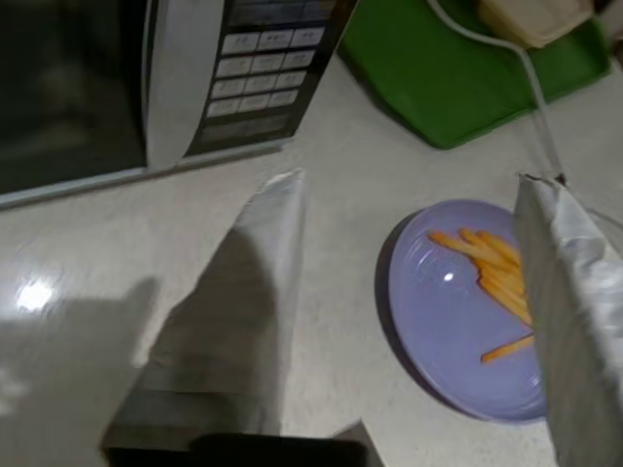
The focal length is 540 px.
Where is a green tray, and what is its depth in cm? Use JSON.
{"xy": [446, 81], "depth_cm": 58.9}
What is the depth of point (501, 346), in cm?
46.5
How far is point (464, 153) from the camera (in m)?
0.549
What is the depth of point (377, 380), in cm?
40.7
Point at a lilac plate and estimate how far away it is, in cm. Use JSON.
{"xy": [453, 324], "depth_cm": 45.4}
